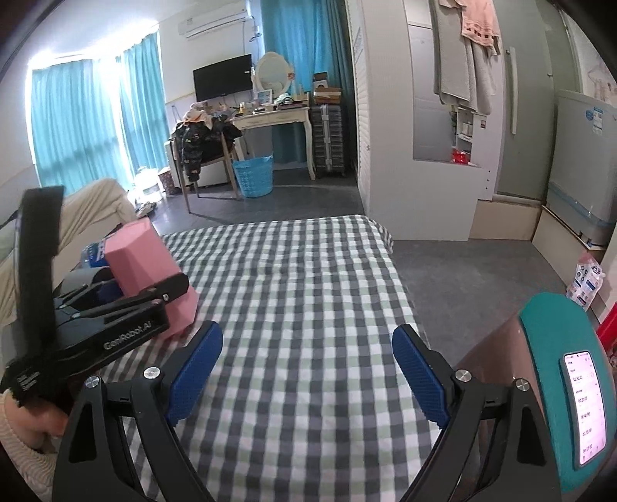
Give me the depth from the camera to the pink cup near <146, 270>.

Looks like 15.7 cm.

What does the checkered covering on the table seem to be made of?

Woven fabric

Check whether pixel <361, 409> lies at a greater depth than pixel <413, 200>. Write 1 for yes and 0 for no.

0

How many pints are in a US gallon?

8 pints

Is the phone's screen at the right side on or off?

On

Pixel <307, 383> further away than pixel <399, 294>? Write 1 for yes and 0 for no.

0

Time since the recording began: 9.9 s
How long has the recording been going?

The recording has been going for 9.9 seconds.

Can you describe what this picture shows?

A gripper reaches over a table with a checkered cloth, while another gripper held by a hand is beside a pink object on the left, in a room with a desk, a chair and blue curtains.

